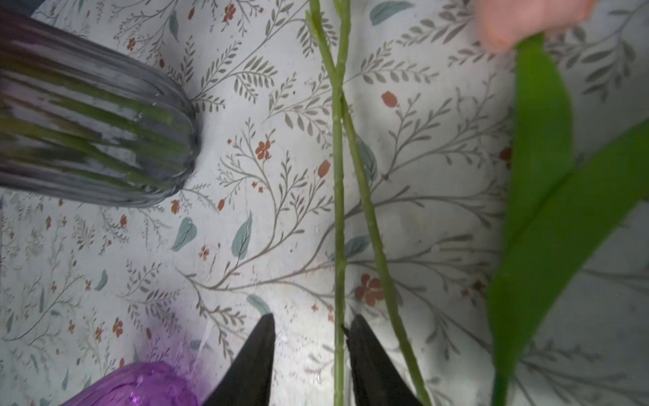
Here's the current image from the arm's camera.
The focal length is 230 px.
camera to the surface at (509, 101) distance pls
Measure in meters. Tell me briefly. Measured from the camera, the surface at (509, 101) is 0.102 meters away.
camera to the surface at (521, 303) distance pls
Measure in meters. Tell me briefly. Measured from the camera, the surface at (521, 303) is 0.084 meters away.
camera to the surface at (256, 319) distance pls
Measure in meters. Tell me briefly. Measured from the camera, the surface at (256, 319) is 0.150 meters away.
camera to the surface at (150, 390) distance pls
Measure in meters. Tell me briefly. Measured from the camera, the surface at (150, 390) is 0.152 meters away.
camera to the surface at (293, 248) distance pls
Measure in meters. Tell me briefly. Measured from the camera, the surface at (293, 248) is 0.142 meters away.
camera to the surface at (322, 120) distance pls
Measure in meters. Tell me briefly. Measured from the camera, the surface at (322, 120) is 0.140 meters away.
